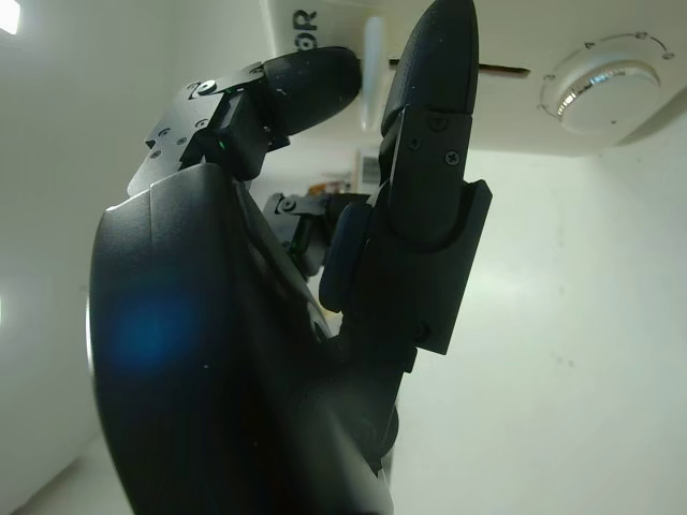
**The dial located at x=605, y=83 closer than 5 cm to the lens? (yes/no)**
No.

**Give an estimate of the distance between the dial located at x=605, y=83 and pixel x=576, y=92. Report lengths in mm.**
9 mm.

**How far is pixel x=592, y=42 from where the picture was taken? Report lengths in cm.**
11.1 cm.

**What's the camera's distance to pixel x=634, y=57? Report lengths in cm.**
11.3 cm.

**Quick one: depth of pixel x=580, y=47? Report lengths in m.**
0.113 m.

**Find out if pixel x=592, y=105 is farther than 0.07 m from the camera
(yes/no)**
Yes.

